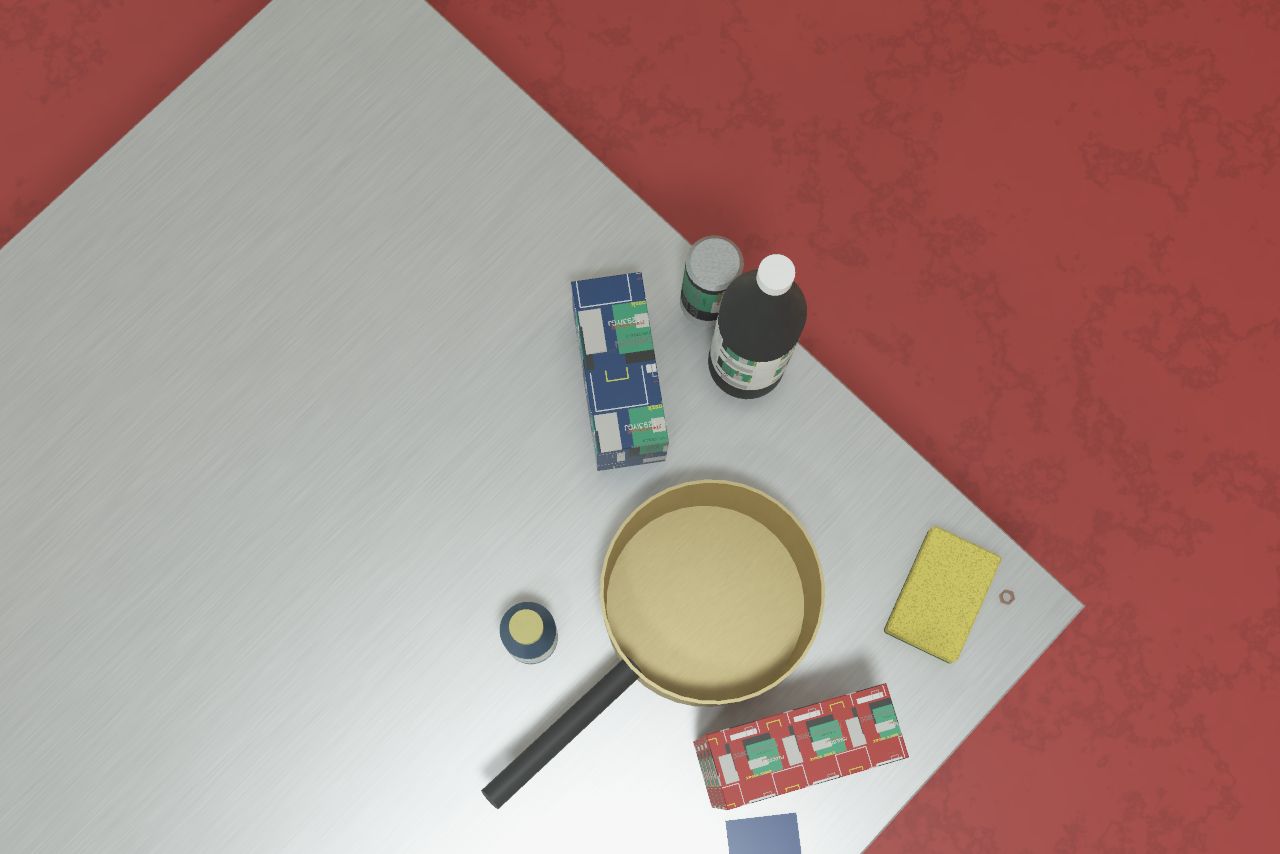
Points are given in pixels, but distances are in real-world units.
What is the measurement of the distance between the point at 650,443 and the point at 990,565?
0.345m

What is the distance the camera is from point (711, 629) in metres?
1.643

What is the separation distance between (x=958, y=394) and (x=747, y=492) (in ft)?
3.227

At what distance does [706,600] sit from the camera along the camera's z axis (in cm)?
164.8

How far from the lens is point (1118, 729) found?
2389mm

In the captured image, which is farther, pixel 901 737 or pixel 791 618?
pixel 791 618

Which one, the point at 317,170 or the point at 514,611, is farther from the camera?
the point at 317,170

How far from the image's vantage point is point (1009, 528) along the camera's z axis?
2.443m

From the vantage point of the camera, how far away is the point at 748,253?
2.517 meters

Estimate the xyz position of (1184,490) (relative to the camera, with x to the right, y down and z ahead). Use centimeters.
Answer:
(77.2, 9.0, 245.9)

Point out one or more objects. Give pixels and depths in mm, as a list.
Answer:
- bottle [757, 329]: 1487 mm
- sponge [942, 595]: 1631 mm

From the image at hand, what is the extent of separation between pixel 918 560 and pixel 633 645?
11.05 inches

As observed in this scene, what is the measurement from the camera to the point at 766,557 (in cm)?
165.8

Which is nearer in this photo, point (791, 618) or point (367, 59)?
point (791, 618)

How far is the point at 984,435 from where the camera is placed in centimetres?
246.9

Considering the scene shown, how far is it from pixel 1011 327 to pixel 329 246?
3.785 ft

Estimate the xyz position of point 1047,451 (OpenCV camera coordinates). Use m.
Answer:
(0.579, 0.035, 2.467)

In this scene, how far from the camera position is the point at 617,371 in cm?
160.1
